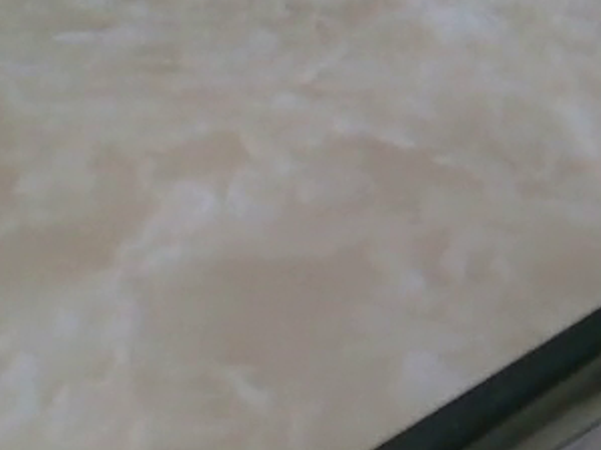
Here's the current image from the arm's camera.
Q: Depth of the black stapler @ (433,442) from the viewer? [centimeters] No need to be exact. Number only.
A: 17
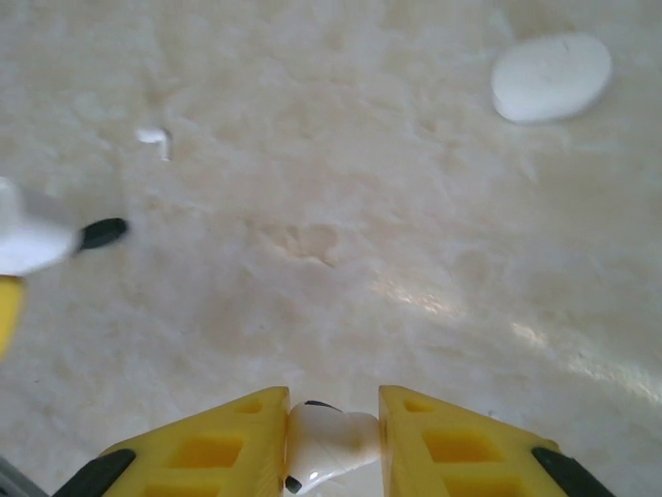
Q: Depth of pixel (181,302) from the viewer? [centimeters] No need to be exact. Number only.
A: 32
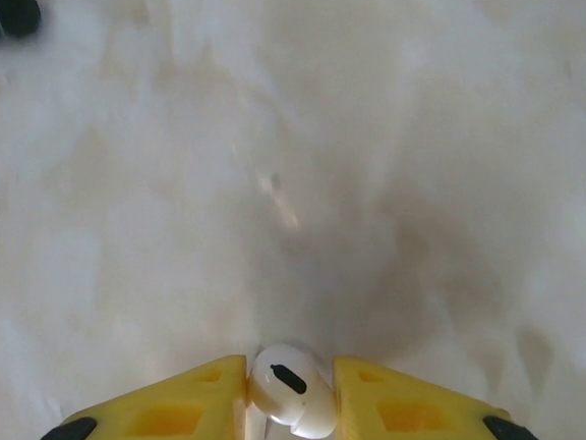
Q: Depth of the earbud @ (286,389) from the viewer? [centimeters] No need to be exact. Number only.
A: 9
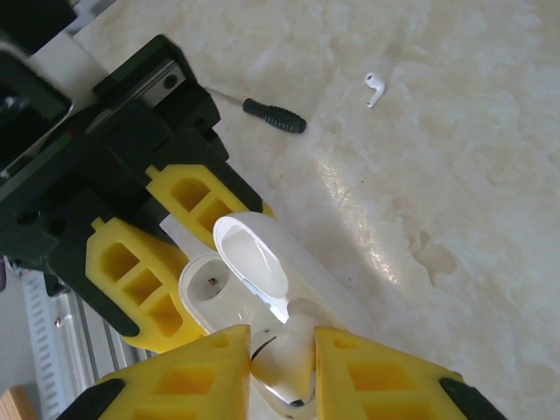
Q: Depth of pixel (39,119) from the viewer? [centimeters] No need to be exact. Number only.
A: 9
